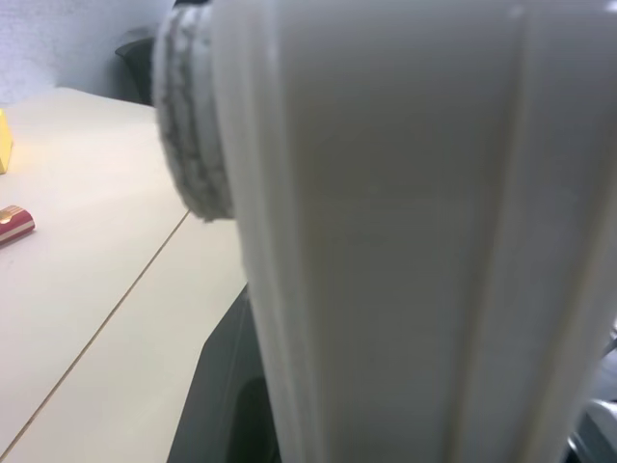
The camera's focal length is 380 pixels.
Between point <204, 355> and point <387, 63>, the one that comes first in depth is point <387, 63>.
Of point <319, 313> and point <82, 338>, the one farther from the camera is point <82, 338>.
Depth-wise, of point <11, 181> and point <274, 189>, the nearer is point <274, 189>.
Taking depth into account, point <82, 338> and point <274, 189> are 11 inches apart.
